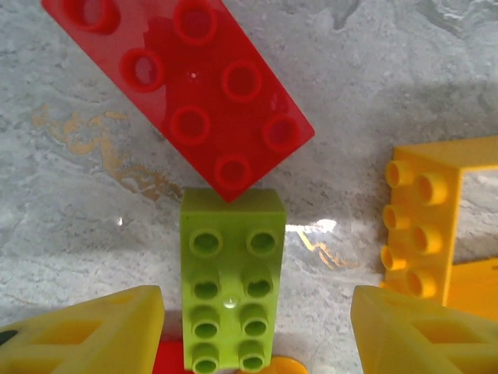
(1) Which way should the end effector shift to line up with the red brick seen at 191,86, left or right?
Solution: left
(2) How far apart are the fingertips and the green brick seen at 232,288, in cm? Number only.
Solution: 1
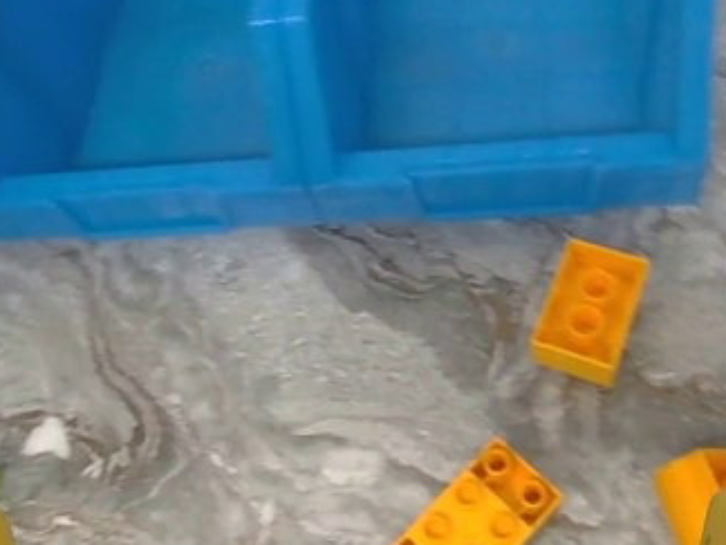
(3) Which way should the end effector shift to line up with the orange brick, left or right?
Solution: right
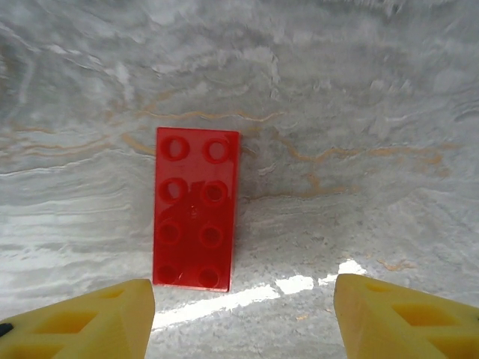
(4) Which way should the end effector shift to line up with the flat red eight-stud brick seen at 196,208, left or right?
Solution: left
